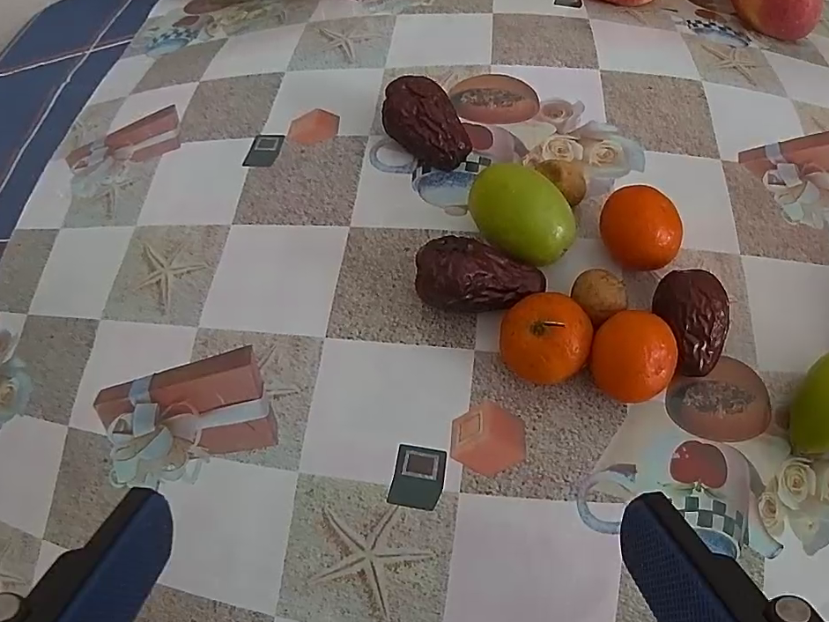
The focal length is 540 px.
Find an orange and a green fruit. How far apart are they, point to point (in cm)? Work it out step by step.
Orange: at (639, 225), depth ≈ 21.0 cm
Green fruit: at (521, 212), depth ≈ 21.8 cm
Gap across the image ≈ 5.1 cm
Depth gap = 21.8 − 21.0 = 0.8 cm
Distance = √(gap across the image² + depth gap²) = √(5.1² + 0.8²) = 5.2 cm
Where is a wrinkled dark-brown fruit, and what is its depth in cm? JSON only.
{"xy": [692, 304], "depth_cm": 19.3}
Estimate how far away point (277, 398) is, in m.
0.233
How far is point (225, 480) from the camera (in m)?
0.220
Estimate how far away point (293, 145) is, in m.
0.293
